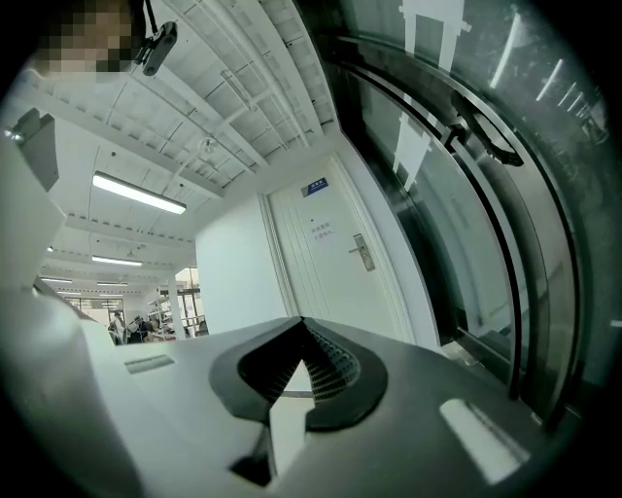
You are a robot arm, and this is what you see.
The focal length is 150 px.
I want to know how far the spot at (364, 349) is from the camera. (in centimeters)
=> Depth: 6.3 cm.
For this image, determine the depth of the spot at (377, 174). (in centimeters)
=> It's about 118.1 cm away.
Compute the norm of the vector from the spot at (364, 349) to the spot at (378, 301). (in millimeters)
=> Looks like 1290 mm.
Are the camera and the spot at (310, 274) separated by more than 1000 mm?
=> yes
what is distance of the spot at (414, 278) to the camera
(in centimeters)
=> The camera is 103.5 cm from the spot at (414, 278).
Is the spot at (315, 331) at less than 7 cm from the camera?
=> no
